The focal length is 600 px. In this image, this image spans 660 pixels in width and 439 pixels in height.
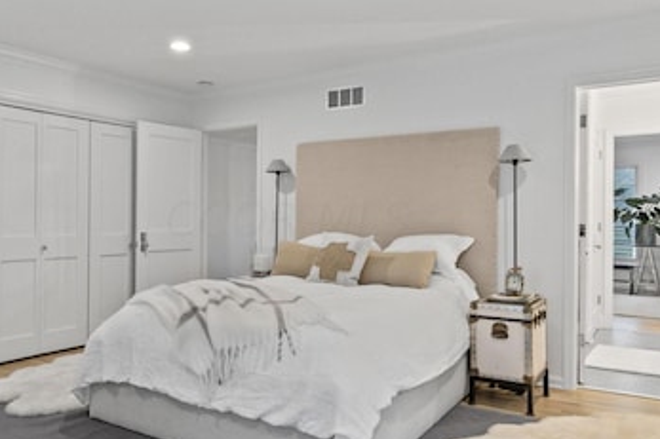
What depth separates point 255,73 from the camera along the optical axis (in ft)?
17.3

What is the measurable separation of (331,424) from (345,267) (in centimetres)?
182

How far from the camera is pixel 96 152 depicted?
17.1ft

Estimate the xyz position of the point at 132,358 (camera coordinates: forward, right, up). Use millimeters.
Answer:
(3045, -1036, -724)

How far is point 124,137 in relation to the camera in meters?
5.52

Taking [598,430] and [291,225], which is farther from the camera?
[291,225]

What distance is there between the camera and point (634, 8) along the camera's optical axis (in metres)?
3.83

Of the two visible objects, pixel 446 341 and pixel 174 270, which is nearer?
pixel 446 341

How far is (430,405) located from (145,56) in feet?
11.2

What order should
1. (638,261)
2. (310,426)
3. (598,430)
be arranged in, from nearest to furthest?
(310,426), (598,430), (638,261)

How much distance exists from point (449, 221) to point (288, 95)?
6.37ft

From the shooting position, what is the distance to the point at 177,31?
162 inches

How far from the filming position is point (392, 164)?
192 inches

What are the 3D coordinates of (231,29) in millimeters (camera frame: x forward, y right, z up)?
(4077, -691, 1313)

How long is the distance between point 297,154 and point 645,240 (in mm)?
6288

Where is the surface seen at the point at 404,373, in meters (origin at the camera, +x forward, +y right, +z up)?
(2.91, 0.35, -0.74)

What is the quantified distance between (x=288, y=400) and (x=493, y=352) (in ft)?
5.72

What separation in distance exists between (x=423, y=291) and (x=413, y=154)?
141 cm

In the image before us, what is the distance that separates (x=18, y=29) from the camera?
3991 millimetres

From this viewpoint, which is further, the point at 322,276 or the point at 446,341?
the point at 322,276

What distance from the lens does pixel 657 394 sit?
4135 mm

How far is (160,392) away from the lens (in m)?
2.96

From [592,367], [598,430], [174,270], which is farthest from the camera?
[174,270]
